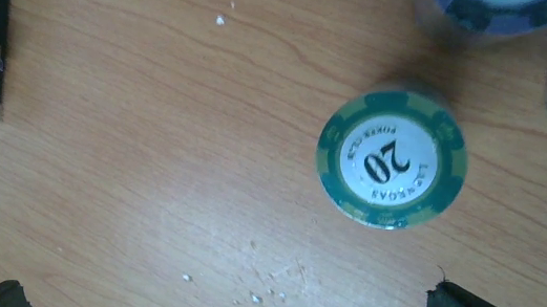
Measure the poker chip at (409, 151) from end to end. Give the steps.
True size ≈ 3.9 cm
Opposite edges: (326, 190), (459, 128)
Apparent size = √((459 - 326)² + (190 - 128)²) = 147 px
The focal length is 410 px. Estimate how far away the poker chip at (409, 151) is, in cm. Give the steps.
Distance = focal length · true size / apparent size = 410 · 3.9 / 147 = 10.9 cm
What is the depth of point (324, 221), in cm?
19.6
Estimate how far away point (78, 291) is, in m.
0.273
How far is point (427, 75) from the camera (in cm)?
16.6
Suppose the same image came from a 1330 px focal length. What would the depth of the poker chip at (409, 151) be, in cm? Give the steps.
Distance = focal length · true size / apparent size = 1330 · 3.9 / 147 = 35.3 cm
